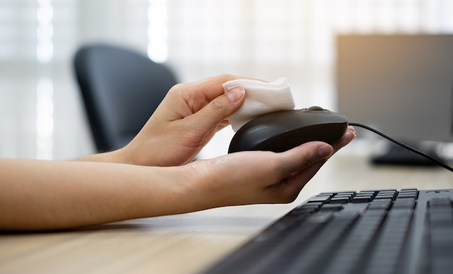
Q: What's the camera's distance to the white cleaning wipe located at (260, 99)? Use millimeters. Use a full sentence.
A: The white cleaning wipe located at (260, 99) lies at roughly 830 mm from the camera.
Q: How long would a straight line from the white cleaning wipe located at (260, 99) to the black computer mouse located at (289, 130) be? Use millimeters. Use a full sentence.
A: The black computer mouse located at (289, 130) lies at a distance from the white cleaning wipe located at (260, 99) of about 58 mm.
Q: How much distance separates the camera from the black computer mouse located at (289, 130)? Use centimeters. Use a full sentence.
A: The z-distance from the camera to the black computer mouse located at (289, 130) is 78.6 cm.
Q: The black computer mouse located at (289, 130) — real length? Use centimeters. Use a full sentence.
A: Judging from the image, the black computer mouse located at (289, 130) is about 10.7 cm long.
